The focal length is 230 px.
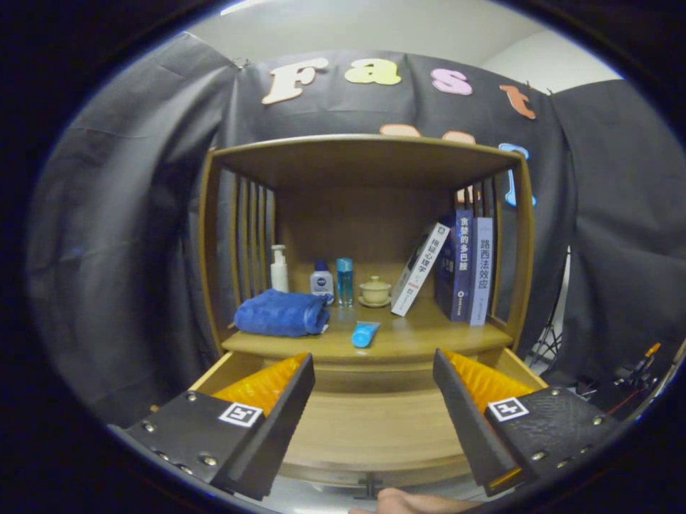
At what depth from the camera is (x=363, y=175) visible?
0.54m

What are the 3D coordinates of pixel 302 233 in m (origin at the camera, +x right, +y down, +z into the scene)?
(-0.117, -0.077, 0.666)

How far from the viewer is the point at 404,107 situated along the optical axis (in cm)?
66.3

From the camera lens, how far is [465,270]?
0.42 m

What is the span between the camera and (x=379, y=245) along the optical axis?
0.65 metres

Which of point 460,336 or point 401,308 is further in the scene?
point 401,308

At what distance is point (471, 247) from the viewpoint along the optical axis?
418 millimetres

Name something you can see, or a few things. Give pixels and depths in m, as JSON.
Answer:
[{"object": "pulled-out wooden drawer", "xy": [369, 432], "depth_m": 0.257}, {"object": "folded blue towel", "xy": [281, 313], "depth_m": 0.385}, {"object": "small white-and-blue bottle", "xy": [321, 280], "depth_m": 0.595}, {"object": "white pump bottle", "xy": [279, 269], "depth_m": 0.576}, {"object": "blue tube", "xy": [364, 333], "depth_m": 0.353}, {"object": "lidded cup", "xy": [375, 291], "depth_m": 0.552}]

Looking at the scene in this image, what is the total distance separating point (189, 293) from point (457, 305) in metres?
0.84

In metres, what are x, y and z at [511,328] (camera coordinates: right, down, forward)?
(0.293, 0.144, 0.314)

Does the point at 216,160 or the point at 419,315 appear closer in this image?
the point at 216,160

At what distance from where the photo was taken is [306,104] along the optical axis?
2.263 feet

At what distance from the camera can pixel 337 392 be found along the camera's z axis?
0.37 m

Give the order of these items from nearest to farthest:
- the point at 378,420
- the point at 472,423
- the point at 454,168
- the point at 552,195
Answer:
the point at 472,423 → the point at 378,420 → the point at 454,168 → the point at 552,195

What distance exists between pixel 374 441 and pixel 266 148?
0.56 m

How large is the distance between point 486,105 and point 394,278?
0.93 meters

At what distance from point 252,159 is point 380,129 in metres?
0.49

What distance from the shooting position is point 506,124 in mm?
634
